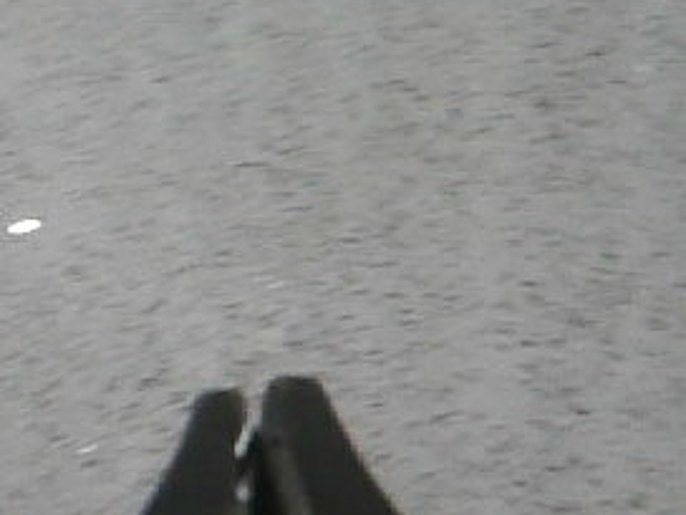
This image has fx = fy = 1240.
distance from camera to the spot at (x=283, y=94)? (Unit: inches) It's about 15.0 in away.
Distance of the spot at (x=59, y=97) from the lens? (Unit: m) I'd estimate 0.390 m.
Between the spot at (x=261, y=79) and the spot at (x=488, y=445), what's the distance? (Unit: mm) That's roughly 148 mm.
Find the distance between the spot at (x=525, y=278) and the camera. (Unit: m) That's 0.325 m.
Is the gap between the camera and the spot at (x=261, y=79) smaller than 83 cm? yes
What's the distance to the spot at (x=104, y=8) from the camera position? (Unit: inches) Its depth is about 16.5 in.
